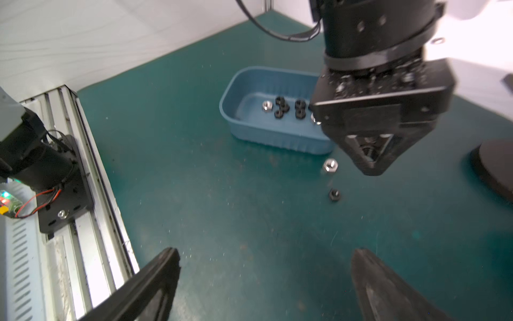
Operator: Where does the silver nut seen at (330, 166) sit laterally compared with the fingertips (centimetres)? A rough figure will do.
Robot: 13 to the right
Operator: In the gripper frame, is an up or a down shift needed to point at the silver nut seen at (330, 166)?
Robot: down
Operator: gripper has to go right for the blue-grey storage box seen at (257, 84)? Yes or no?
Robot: no
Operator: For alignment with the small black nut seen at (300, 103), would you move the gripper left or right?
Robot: right
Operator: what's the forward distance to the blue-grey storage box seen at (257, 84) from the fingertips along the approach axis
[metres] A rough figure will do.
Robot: 0.40
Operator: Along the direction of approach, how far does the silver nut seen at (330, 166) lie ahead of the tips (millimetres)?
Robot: 241
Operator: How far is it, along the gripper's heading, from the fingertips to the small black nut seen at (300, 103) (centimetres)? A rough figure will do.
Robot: 38
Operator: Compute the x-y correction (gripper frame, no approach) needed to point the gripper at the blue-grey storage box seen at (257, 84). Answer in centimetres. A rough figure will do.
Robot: 1 to the left, then 4 up
